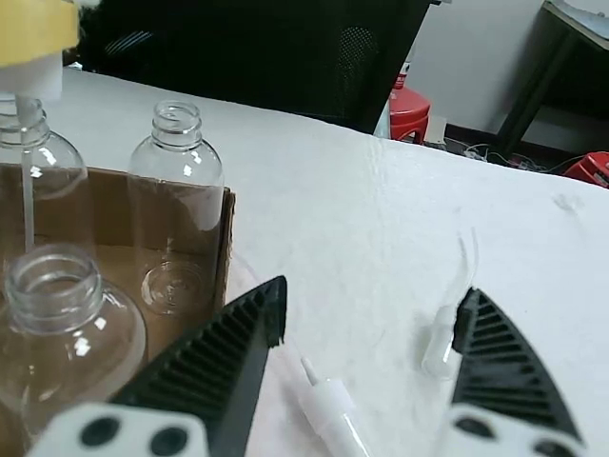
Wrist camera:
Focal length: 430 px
Okay, pixel (328, 44) versus pixel (528, 407): which one's closer to the camera?
pixel (528, 407)
Distance of pixel (65, 299) from the lens in cm?
10.0 centimeters
Tell me how far into the scene pixel (527, 399) sits, measured from the camera. In cm, please.
8.3 centimeters
